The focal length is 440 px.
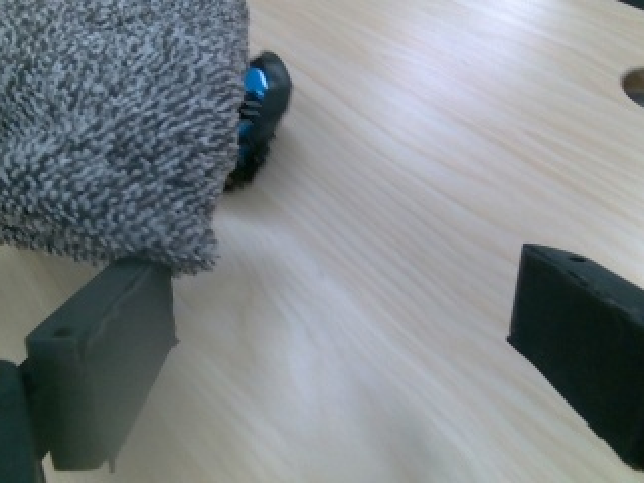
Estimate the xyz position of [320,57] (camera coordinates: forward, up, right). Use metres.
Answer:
(0.275, 0.116, -0.001)

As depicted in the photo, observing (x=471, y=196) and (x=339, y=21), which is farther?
(x=339, y=21)

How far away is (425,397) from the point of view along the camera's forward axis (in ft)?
0.506

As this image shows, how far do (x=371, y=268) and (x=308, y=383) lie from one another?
55 millimetres

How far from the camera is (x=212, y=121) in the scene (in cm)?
9.3

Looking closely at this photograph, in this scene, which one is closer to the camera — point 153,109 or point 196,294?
point 153,109

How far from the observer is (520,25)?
0.300m

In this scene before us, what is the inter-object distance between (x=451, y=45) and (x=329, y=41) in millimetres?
79

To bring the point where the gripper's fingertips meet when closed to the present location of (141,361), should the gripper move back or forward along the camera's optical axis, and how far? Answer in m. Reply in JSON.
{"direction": "back", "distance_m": 0.036}

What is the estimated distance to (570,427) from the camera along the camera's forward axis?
0.150m

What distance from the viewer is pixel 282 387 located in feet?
0.508

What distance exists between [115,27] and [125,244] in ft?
0.159

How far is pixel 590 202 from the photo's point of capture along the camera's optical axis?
209 mm

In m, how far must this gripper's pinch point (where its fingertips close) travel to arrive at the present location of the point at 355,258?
0.076

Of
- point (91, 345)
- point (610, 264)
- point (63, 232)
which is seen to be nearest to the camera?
point (91, 345)

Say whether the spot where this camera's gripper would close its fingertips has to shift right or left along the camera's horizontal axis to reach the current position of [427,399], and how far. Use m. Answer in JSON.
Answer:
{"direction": "right", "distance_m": 0.033}

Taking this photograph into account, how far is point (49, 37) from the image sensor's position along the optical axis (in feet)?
0.294

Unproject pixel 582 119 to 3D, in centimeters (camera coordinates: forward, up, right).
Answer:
(24.4, 6.7, 14.2)

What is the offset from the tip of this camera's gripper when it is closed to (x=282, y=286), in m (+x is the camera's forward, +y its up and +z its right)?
(0.066, -0.010, -0.020)

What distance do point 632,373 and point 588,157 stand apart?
0.189 metres

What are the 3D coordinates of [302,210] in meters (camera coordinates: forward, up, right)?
(0.203, 0.014, -0.009)

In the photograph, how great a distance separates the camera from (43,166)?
0.081 meters

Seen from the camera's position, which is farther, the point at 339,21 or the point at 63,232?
the point at 339,21

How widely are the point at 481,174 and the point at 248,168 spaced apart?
11.4 cm

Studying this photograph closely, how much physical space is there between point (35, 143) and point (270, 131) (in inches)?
5.00

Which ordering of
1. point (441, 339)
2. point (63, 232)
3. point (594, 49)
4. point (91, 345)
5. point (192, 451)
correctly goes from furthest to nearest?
point (594, 49) > point (441, 339) > point (192, 451) > point (63, 232) > point (91, 345)

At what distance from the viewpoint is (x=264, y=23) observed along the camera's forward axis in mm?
299
